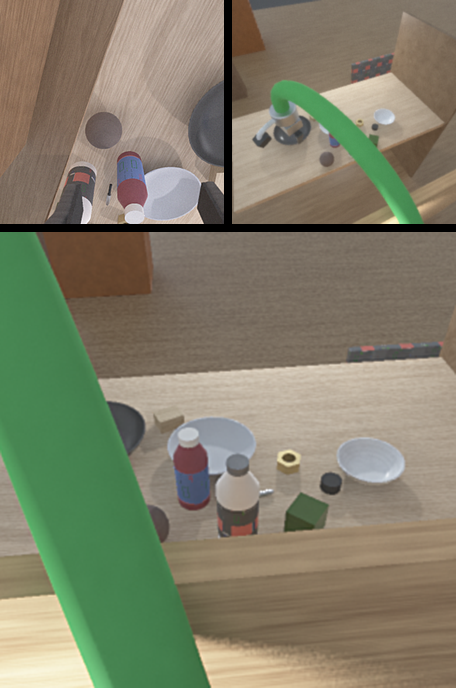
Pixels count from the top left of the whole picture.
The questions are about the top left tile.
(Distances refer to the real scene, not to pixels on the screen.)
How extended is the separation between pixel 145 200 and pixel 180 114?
0.173 metres

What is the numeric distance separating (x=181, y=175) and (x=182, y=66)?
0.791 ft

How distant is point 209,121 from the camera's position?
0.377 m

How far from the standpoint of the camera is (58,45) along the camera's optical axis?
1.027 meters

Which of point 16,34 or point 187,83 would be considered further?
point 16,34

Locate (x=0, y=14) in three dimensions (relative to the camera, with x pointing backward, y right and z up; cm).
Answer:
(-52.3, -28.6, 25.1)

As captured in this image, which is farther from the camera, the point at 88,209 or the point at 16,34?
the point at 16,34

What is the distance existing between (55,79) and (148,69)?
84.8 cm

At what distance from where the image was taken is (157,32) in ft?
1.047

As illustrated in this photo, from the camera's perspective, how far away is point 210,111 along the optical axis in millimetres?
369

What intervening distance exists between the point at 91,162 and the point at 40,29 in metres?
0.657

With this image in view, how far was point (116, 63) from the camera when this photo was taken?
1.118 ft

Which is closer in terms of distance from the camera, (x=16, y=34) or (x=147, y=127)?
(x=147, y=127)

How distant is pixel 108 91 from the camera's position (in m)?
0.362

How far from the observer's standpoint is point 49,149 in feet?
4.202

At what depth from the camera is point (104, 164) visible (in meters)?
0.427

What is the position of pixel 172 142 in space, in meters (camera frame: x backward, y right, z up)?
(-0.402, 0.127, -0.063)
